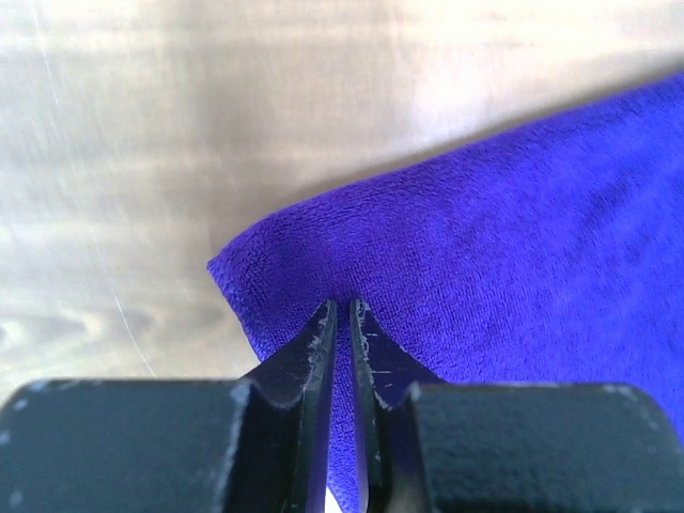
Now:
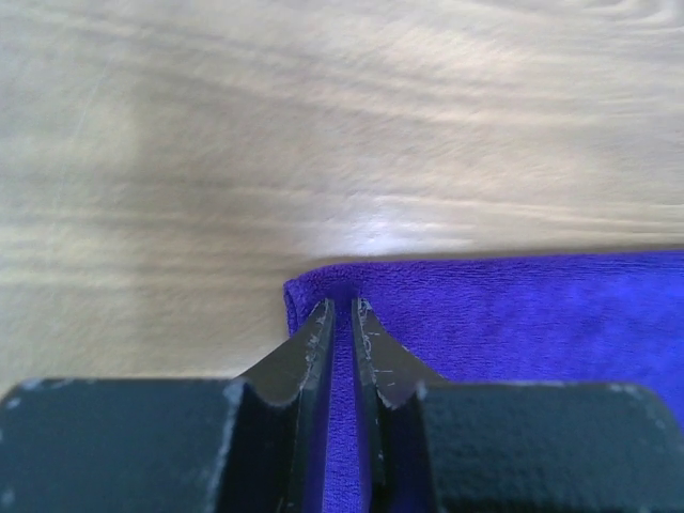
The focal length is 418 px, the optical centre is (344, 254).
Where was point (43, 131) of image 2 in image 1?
out of view
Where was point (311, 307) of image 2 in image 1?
moved
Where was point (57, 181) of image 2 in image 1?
out of view
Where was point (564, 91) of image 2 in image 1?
out of view
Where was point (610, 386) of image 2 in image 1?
on the gripper
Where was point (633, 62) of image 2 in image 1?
out of view
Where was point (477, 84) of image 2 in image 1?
out of view
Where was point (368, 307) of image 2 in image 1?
on the gripper
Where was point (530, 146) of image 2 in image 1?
out of view
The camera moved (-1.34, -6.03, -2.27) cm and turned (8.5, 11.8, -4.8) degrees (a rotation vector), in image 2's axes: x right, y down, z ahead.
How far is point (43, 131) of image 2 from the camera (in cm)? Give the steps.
Match in image 1: out of view, so can't triangulate
Estimated depth: about 12.5 cm
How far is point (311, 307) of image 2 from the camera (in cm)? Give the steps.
Match in image 1: it moved, so can't triangulate
Estimated depth: about 15.2 cm
